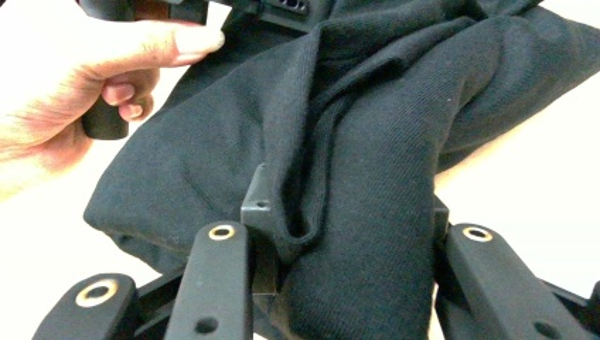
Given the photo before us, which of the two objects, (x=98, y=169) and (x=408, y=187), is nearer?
(x=408, y=187)

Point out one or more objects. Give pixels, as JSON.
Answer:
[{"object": "fabric", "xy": [367, 128]}]

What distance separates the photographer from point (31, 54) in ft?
0.417

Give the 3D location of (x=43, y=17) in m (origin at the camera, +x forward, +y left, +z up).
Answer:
(0.130, 0.109, 0.064)

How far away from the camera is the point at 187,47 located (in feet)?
0.484

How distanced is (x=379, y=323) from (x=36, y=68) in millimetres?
160

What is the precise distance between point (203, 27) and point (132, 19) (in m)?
0.036

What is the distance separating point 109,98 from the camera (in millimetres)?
153

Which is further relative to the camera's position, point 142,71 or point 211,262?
point 142,71

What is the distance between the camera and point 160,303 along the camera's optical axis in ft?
0.219

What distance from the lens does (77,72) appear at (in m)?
0.133

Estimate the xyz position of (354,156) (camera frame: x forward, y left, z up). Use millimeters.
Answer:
(76, -14, 3)

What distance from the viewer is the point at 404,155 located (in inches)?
2.86

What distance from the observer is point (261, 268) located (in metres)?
0.074

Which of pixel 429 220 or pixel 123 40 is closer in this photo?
pixel 429 220

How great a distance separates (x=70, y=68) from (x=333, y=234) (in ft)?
0.446

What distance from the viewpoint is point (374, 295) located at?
0.062 m
